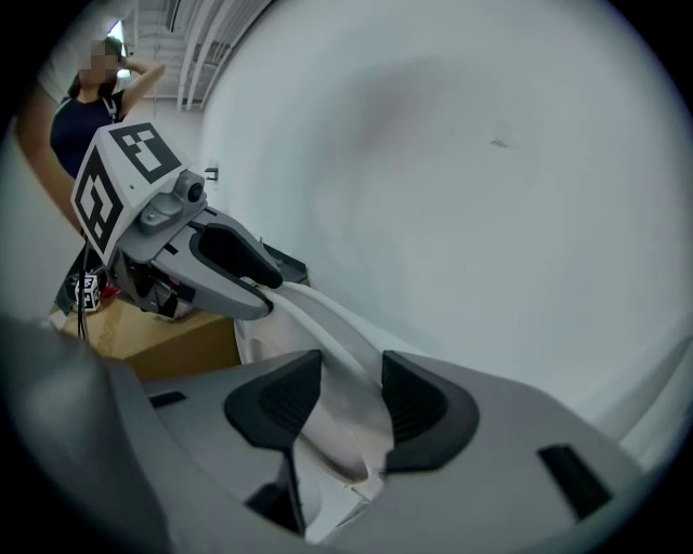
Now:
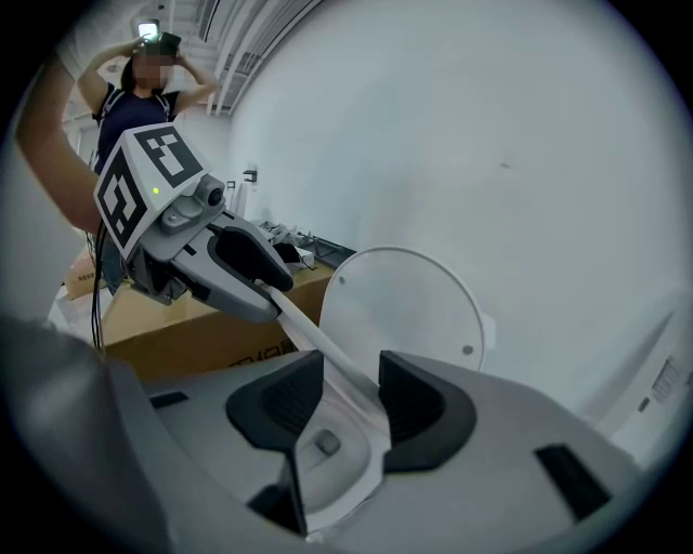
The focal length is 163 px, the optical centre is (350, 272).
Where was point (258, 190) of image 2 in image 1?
[219, 190]
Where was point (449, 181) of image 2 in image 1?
[418, 167]
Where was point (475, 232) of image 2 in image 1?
[456, 243]
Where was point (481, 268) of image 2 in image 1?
[462, 296]
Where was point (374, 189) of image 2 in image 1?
[321, 185]
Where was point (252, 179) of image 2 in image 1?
[214, 177]
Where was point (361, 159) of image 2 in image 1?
[307, 147]
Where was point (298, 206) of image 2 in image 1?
[251, 207]
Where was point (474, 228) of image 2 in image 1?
[454, 238]
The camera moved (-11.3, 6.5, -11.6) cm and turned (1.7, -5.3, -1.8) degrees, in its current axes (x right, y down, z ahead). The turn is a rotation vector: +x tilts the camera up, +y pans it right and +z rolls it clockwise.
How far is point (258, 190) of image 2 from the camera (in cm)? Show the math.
In image 1: (219, 190)
Lens distortion: too large to triangulate
Estimated depth ≈ 130.7 cm
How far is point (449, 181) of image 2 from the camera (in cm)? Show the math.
In image 1: (418, 167)
Lens distortion: too large to triangulate
Estimated depth ≈ 35.5 cm
